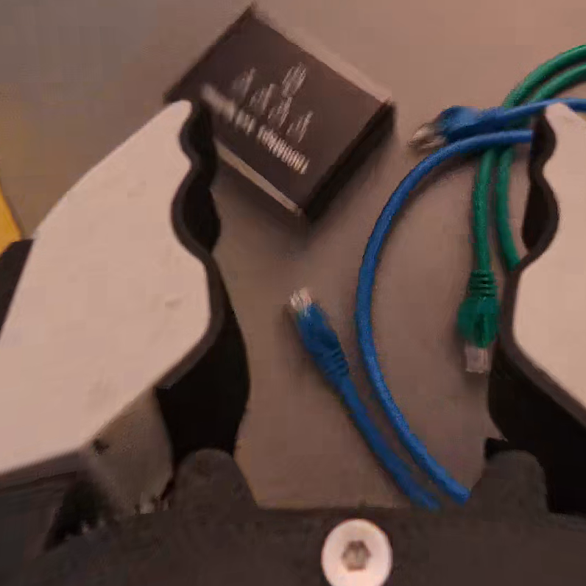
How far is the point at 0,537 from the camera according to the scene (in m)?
0.066

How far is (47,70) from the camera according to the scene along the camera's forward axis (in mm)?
298

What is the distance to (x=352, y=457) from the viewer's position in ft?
0.846

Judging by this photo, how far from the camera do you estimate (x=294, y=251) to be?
0.268m

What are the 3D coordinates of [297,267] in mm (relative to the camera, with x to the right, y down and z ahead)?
(3, -14, 268)

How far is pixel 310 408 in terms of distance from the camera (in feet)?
0.860

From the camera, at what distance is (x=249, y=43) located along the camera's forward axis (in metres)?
0.251

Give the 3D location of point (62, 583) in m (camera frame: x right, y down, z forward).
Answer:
(-0.018, 0.022, 0.059)

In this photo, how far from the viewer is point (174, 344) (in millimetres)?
79

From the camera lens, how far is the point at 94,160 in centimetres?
28.9

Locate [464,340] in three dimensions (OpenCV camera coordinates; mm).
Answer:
(71, 16, 245)

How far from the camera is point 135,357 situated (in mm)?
78
